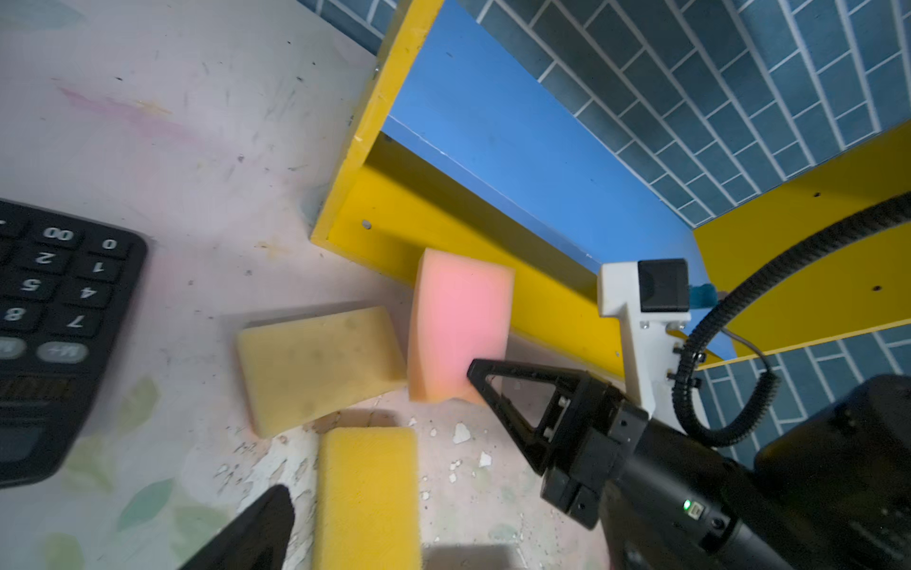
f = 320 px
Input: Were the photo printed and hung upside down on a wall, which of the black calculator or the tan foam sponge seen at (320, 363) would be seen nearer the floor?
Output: the black calculator
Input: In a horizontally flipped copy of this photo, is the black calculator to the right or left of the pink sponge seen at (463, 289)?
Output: right
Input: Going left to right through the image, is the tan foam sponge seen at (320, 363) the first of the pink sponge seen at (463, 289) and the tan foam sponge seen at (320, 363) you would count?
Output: yes
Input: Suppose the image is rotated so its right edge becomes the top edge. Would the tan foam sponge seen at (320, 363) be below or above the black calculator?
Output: above
